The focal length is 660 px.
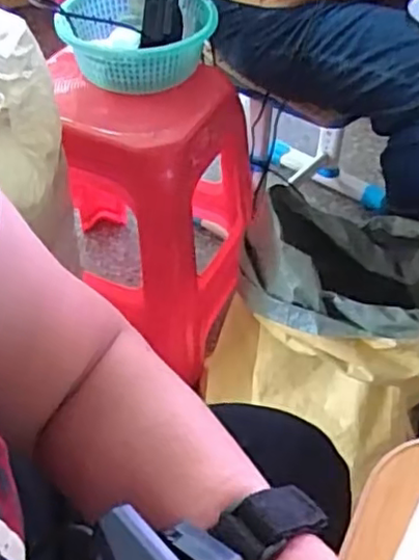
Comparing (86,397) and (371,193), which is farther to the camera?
(371,193)

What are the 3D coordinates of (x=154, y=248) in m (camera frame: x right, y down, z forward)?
(-0.089, -0.050, 1.056)

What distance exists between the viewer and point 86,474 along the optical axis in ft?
1.028

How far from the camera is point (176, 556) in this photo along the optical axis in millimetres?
261

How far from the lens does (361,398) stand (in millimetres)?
888

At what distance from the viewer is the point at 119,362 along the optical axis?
0.338m

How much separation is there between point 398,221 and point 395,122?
152 millimetres

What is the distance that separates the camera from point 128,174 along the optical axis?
0.942 metres

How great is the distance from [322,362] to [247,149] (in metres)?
0.468

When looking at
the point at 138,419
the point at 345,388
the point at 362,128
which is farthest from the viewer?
the point at 362,128

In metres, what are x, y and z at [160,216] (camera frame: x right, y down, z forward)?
(-0.075, -0.097, 1.006)

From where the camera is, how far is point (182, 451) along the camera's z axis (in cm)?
30.4

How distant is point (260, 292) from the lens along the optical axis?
90.9 centimetres

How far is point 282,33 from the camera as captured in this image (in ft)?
3.256

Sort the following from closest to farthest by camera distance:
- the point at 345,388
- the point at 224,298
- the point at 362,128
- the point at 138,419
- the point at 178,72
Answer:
1. the point at 138,419
2. the point at 345,388
3. the point at 178,72
4. the point at 224,298
5. the point at 362,128

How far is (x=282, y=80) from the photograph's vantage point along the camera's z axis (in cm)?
107.3

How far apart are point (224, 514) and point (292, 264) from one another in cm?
60.1

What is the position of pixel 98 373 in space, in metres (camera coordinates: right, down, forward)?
(-0.056, 0.046, 0.333)

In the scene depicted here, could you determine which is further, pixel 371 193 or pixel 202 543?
pixel 371 193

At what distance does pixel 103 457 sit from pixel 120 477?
0.041 feet

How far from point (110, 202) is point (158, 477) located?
46.29 inches

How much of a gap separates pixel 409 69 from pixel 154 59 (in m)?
0.352
